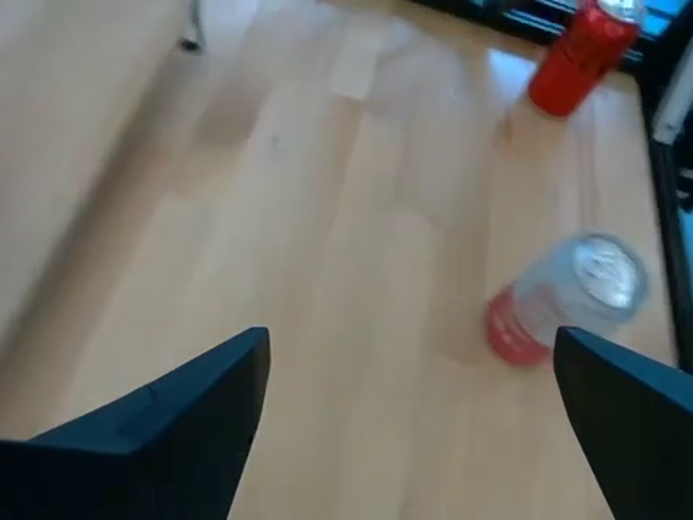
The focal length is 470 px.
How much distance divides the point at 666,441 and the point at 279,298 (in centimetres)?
31.4

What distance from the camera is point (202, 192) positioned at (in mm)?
397

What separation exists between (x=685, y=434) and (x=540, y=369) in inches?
13.26

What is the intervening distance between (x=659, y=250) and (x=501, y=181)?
178 mm

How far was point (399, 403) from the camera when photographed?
34.4cm

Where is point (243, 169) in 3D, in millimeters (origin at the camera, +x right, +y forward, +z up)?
(-90, 414, 79)

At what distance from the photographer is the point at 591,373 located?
8.7 cm

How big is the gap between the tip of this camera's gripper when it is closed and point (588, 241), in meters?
0.231

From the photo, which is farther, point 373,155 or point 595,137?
point 595,137

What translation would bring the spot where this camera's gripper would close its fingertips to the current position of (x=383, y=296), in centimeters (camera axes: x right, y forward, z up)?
(1.6, 27.3, -1.0)

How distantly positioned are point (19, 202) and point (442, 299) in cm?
31.5

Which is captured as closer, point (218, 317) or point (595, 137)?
point (218, 317)

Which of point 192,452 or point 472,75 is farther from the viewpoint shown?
point 472,75

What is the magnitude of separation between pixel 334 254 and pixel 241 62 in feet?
0.756

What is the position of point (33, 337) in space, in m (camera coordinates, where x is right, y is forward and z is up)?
(-0.211, 0.321, -0.052)

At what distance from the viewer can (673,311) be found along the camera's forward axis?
1.416 ft

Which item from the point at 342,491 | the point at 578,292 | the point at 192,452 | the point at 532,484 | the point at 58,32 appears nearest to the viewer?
the point at 192,452

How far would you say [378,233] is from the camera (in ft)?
1.341

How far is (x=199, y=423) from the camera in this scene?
7.3 cm

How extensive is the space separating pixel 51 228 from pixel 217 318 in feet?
0.404

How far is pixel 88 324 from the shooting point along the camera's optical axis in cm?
33.1

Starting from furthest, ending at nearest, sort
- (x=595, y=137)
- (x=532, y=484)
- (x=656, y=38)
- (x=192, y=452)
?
(x=656, y=38), (x=595, y=137), (x=532, y=484), (x=192, y=452)

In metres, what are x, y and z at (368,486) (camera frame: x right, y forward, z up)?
(0.015, 0.314, -0.154)

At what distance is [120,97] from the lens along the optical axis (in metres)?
0.370

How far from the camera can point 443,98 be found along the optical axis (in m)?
0.504

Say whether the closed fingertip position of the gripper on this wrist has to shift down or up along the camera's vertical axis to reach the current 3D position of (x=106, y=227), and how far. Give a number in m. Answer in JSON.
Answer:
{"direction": "up", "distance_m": 0.045}

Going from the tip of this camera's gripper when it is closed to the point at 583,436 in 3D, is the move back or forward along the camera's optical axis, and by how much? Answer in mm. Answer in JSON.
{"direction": "back", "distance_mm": 18}
